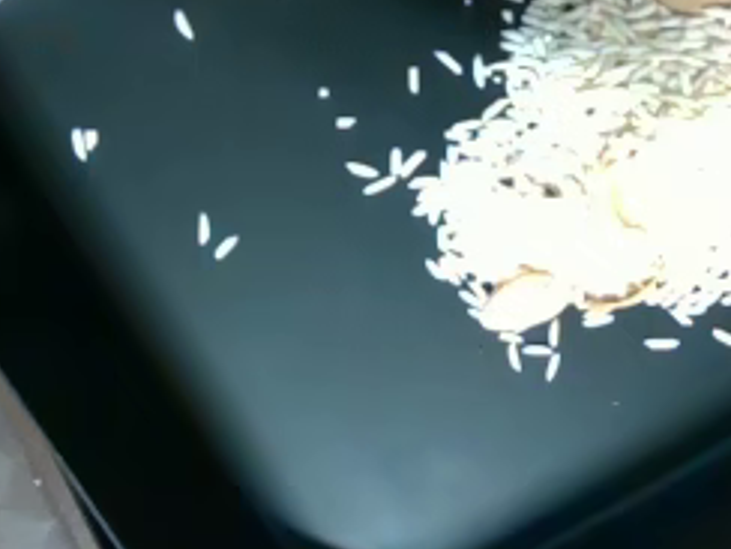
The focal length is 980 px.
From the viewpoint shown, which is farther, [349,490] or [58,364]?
[349,490]

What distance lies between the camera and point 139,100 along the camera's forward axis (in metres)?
0.22

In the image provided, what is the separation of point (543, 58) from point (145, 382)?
0.11 m

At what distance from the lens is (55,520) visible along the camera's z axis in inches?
9.10

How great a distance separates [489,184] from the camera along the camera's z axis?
20.3 cm

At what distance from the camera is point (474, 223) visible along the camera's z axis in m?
0.20

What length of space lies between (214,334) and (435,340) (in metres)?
0.05

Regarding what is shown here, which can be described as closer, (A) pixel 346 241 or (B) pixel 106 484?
(B) pixel 106 484

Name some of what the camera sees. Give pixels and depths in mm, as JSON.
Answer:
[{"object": "food scraps", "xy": [690, 67], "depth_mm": 184}, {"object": "black tray", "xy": [271, 367], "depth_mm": 219}]

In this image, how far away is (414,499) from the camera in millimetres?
218

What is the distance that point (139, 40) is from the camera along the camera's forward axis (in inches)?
8.43

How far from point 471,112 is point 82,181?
86 millimetres

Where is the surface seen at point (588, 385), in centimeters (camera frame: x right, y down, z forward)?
(4.9, 2.4, 20.8)

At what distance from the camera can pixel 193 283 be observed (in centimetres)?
21.9

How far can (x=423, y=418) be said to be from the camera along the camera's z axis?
21.5 centimetres

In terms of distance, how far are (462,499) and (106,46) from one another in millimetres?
125

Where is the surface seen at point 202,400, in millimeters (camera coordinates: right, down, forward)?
(-36, 28, 222)
